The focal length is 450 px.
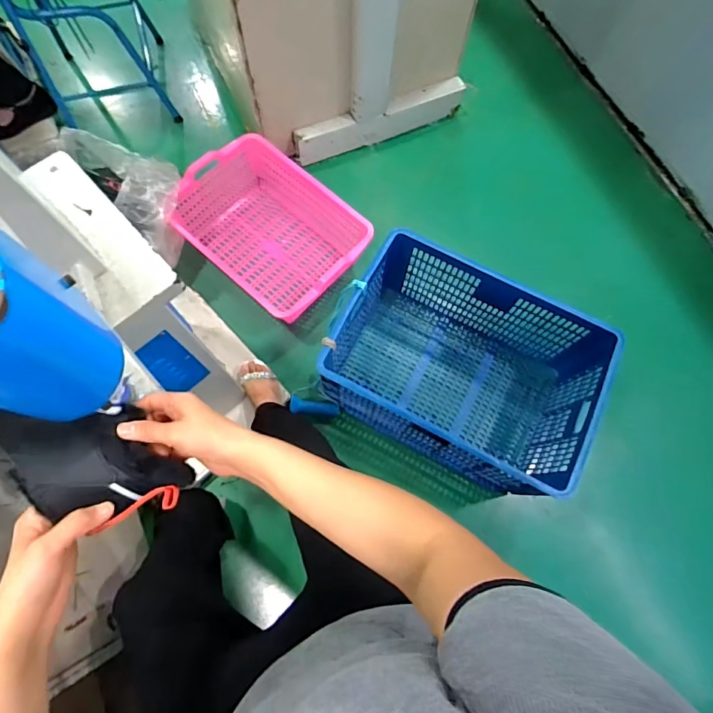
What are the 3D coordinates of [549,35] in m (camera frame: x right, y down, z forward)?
(0.661, -1.100, 1.530)

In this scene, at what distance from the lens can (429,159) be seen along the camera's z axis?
157.8 cm

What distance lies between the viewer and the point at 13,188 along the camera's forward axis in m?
0.428

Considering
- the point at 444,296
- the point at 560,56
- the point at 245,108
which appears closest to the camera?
the point at 444,296

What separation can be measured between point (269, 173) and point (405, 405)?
781 mm

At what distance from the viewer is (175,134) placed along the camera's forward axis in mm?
1427

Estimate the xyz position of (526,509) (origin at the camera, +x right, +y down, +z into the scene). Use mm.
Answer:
(465, 417, 1219)

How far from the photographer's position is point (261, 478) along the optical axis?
0.409 m

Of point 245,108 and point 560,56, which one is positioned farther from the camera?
point 560,56

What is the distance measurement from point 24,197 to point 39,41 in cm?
138.8

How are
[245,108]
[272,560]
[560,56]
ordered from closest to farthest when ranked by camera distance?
[272,560] < [245,108] < [560,56]

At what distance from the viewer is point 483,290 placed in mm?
1135

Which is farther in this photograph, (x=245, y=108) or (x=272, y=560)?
(x=245, y=108)

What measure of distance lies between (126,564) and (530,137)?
186.2 centimetres

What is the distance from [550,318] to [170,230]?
0.982 meters

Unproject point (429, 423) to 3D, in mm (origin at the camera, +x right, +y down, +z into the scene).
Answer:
(195, 179, 1198)

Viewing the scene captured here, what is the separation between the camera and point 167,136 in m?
1.422

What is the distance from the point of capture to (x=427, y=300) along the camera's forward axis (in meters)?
1.245

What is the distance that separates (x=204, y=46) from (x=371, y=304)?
1.081 m

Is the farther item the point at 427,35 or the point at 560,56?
the point at 560,56

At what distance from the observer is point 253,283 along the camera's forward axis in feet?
4.218

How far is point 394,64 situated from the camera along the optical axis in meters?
1.241

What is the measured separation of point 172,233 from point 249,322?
29.9 cm
